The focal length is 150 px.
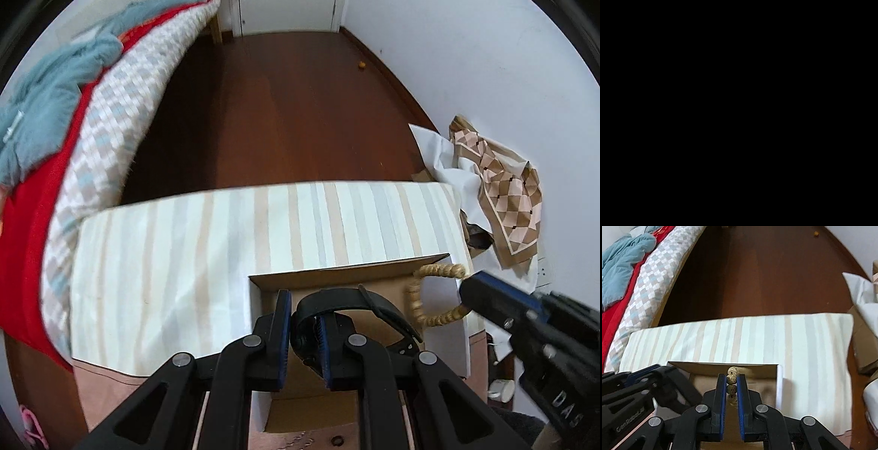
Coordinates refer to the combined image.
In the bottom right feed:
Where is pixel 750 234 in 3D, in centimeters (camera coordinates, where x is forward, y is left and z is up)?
(136.9, -12.6, 110.8)

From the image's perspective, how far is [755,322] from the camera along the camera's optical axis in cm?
29.9

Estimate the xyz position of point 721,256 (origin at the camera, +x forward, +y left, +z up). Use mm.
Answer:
(1281, 164, 761)

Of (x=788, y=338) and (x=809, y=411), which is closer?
(x=809, y=411)

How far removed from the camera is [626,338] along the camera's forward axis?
408mm

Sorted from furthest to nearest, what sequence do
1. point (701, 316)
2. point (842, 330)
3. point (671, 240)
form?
point (701, 316) > point (671, 240) > point (842, 330)

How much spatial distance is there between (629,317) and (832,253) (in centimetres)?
139.2

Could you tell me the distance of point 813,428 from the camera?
2.18 inches

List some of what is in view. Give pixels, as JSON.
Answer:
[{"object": "tan wooden bead bracelet", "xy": [731, 379]}]

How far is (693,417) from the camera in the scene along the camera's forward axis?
0.218 ft

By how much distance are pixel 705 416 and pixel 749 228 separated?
1932mm

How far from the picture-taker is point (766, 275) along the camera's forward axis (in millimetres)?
993

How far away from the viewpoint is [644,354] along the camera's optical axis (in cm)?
35.6

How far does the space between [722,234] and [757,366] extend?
190.4 centimetres

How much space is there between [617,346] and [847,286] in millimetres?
1216

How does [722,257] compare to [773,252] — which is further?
[722,257]

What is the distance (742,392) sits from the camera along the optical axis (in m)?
0.09

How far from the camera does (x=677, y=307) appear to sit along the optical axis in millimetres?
1107
